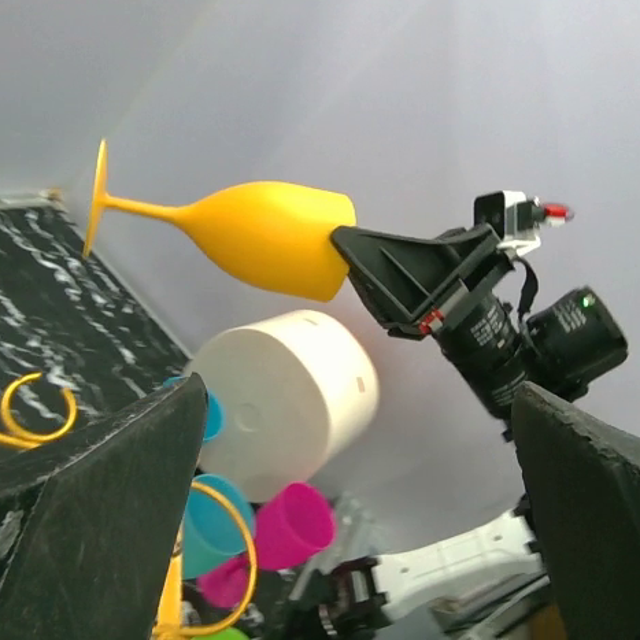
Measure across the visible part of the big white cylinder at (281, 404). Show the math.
Actual size ≈ 20.9 cm
Edge pixels: (240, 326), (316, 472)
Size in pixels = √((316 − 240)² + (472 − 326)²) = 165 px
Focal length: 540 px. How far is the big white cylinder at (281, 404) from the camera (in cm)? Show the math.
Depth = focal length × actual size / size in pixels = 540 × 20.9 / 165 = 68.4 cm
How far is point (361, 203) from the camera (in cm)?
82.5
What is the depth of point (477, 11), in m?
0.717
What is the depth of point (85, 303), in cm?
81.5
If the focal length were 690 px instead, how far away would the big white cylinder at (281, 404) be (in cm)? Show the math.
Depth = focal length × actual size / size in pixels = 690 × 20.9 / 165 = 87.4 cm
